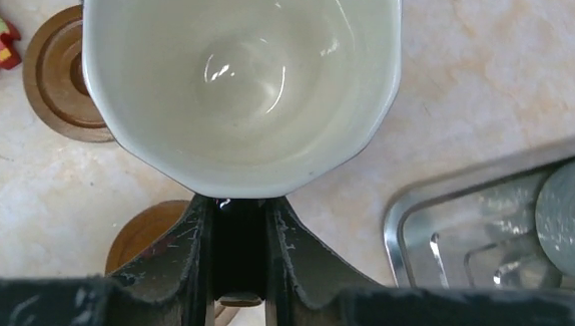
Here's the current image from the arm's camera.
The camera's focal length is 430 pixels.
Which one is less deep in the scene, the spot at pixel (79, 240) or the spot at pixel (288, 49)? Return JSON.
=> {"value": "spot at pixel (288, 49)"}
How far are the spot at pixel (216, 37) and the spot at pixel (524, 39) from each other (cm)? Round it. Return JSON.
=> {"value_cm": 35}
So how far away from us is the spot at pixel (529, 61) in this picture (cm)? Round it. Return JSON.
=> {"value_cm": 39}
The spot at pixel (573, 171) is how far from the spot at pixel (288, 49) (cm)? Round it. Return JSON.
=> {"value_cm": 33}
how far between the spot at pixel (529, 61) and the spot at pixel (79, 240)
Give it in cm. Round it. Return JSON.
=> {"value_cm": 40}
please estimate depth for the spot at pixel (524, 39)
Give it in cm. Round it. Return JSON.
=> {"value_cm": 38}
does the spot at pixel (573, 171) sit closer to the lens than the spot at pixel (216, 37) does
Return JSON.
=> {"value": false}
